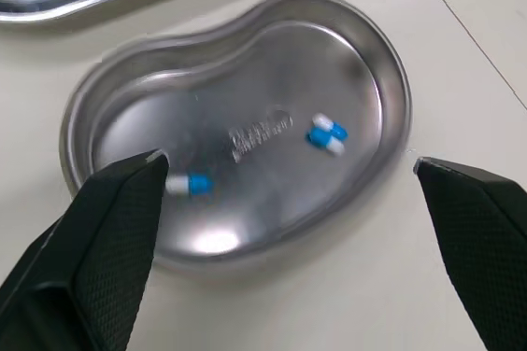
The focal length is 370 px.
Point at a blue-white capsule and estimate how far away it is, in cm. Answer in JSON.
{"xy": [320, 120], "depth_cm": 20.1}
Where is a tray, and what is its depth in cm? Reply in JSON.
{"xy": [225, 97], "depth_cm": 19.5}
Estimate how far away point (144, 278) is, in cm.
8.0
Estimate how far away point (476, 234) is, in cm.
7.5
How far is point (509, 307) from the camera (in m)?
0.065
